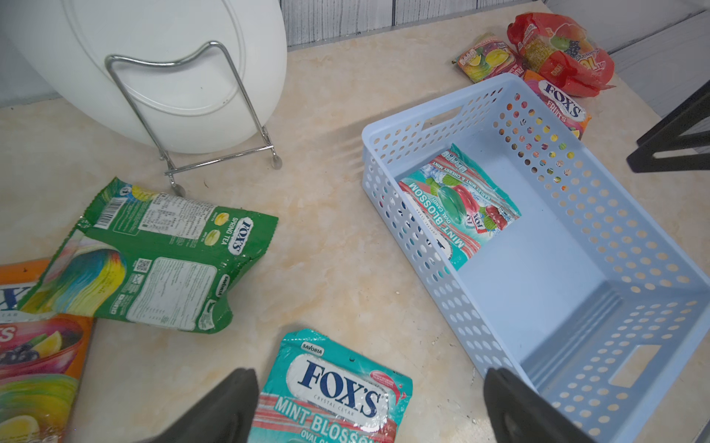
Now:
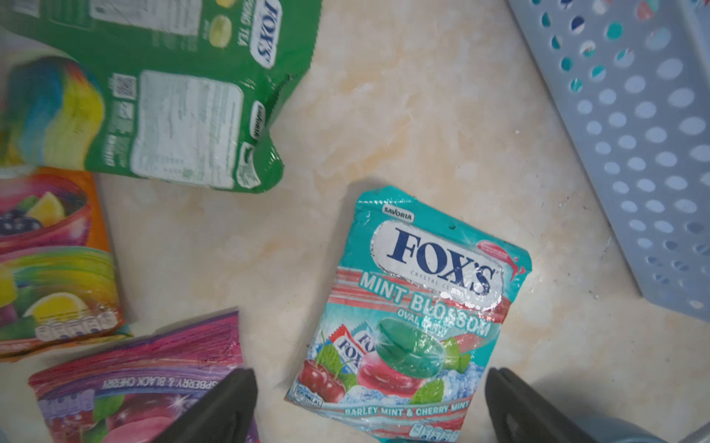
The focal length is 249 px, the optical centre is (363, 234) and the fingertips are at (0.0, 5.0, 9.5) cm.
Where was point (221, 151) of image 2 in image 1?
[192, 305]
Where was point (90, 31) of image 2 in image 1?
[134, 236]
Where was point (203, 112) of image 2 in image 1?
[188, 281]
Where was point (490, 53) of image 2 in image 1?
[377, 247]
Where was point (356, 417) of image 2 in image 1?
out of view
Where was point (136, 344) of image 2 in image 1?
out of view
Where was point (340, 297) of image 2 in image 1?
[257, 420]
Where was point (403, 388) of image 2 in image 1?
out of view
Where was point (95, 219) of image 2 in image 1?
[80, 352]
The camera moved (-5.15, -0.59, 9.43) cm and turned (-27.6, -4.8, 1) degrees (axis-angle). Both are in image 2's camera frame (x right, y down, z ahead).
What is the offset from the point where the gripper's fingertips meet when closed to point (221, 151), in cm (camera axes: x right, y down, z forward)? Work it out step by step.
Match in image 1: (192, 305)
Lens distortion: small, but non-square pixels can throw off triangulation
Depth ~ 14.8 cm
Right of the camera ~ -8.5 cm
Down from the camera ~ -4.6 cm
From the fingertips = (right, down, depth) - fingertips = (-8.5, -4.6, 14.8) - (0.0, 5.0, 9.5) = (-8.5, -9.6, 5.3) cm
Between the fingers? no
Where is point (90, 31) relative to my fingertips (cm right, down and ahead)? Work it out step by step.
Match in image 1: (134, 236)
Lens distortion: small, but non-square pixels can throw off triangulation
Depth ~ 13.9 cm
Right of the camera ~ -15.2 cm
Down from the camera ~ -10.6 cm
From the fingertips = (right, down, depth) - fingertips = (-15.2, -10.6, 13.9) - (0.0, 5.0, 9.5) = (-15.2, -15.6, 4.4) cm
Between the fingers? no
